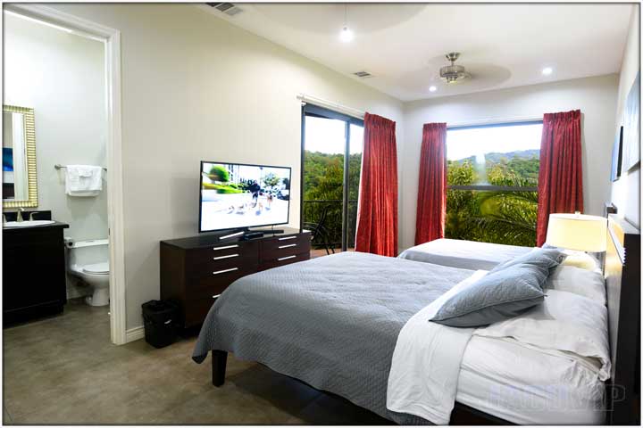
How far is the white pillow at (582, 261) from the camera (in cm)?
270.9
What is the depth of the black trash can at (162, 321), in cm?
279.5
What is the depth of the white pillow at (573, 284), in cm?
204.5
